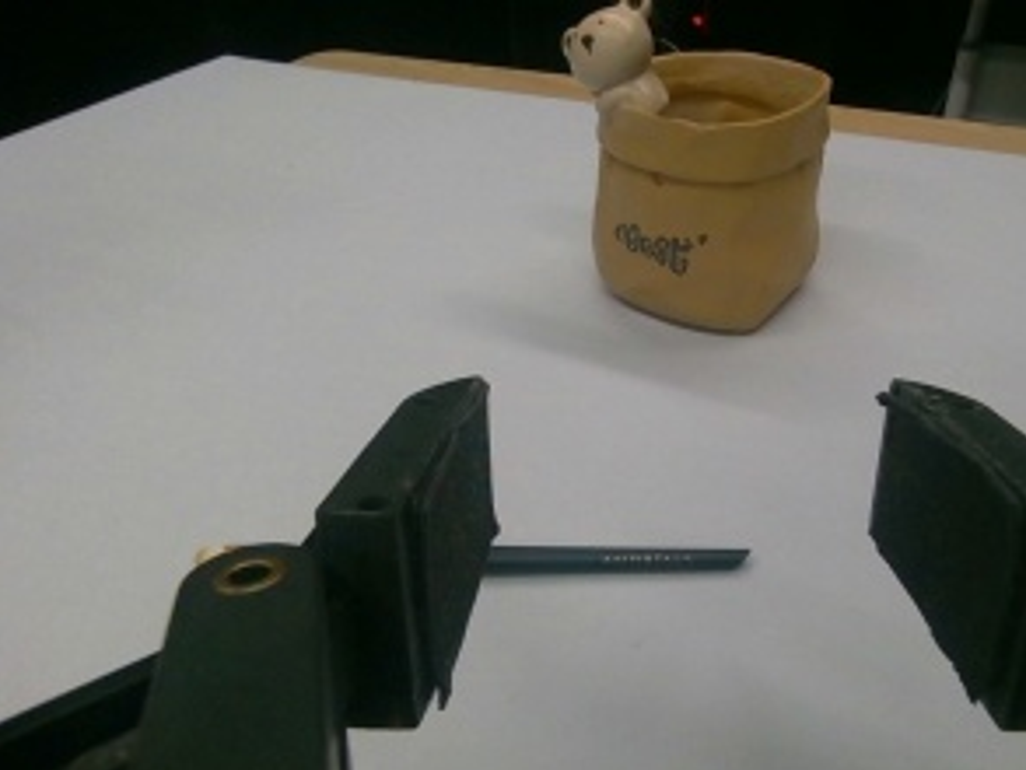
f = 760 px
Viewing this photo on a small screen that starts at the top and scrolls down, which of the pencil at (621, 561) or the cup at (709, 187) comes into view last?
The pencil
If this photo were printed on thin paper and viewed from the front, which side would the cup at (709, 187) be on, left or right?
Right
